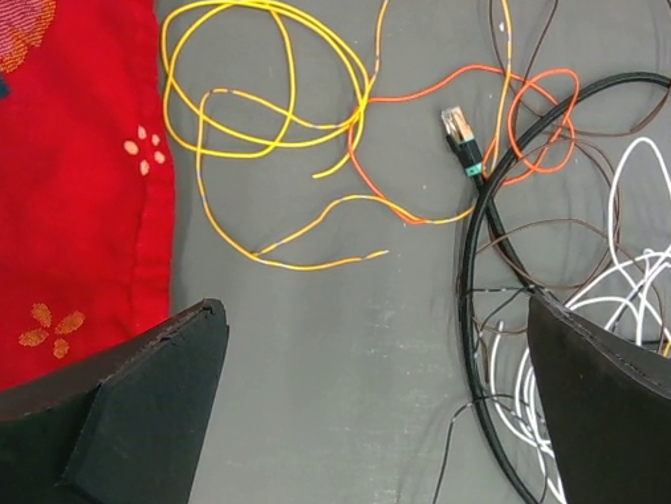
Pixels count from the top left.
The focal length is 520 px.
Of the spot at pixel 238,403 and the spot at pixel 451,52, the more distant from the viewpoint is the spot at pixel 451,52.
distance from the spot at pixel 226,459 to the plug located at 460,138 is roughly 227 mm
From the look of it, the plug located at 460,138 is 315 mm from the camera.
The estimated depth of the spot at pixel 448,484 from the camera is 305 mm.
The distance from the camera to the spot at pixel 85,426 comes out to 82 mm.
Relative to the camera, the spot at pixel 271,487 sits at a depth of 280 mm.
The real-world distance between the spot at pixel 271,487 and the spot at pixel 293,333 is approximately 82 mm.
